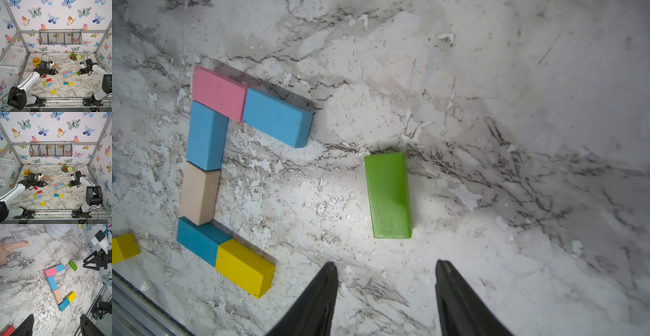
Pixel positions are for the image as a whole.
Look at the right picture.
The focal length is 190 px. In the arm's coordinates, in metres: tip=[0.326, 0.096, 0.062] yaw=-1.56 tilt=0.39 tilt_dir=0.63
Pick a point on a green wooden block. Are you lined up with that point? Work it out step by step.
Green wooden block: pixel (389, 194)
Going straight down, the gripper lands at: (398, 230)
Offset right in the picture ≈ -0.008 m
Offset up in the picture ≈ 0.026 m
Picture right, in the arm's axes = (cos(yaw), sin(yaw)) = (cos(-1.56), sin(-1.56)) = (0.011, -1.000)
Picture up, in the arm's axes = (-sin(yaw), cos(yaw)) = (1.000, 0.011)
Move = offset right × picture right + offset up × picture up = -0.008 × (0.011, -1.000) + 0.026 × (1.000, 0.011) = (0.026, 0.008) m
New position = tip + move = (0.326, 0.096) + (0.026, 0.008) = (0.352, 0.104) m
Distance to move = √(0.026² + 0.008²) = 0.027 m
Lined up (within 0.02 m)? 0.027 ≥ 0.02, so no
